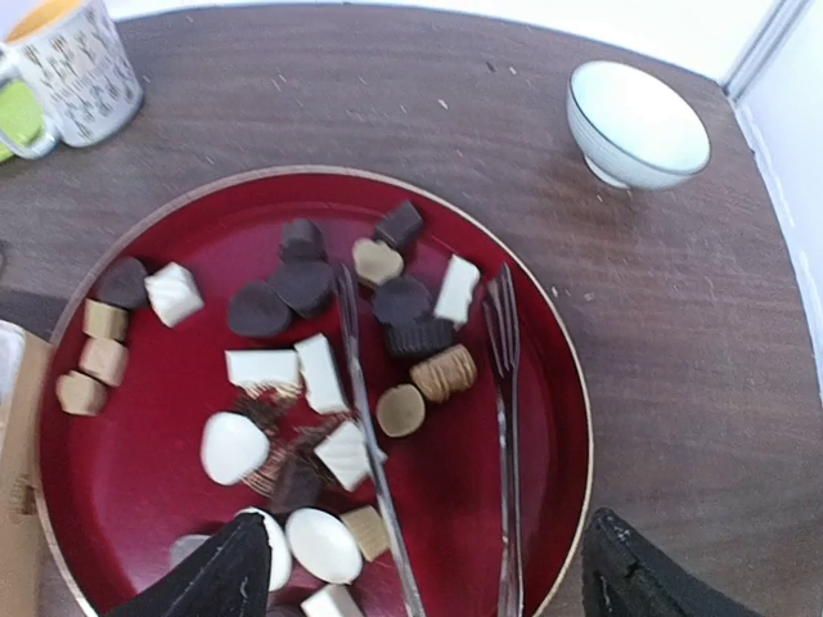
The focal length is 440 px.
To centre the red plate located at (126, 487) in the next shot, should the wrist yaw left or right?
Left

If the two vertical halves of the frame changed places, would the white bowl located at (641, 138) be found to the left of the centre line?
Yes

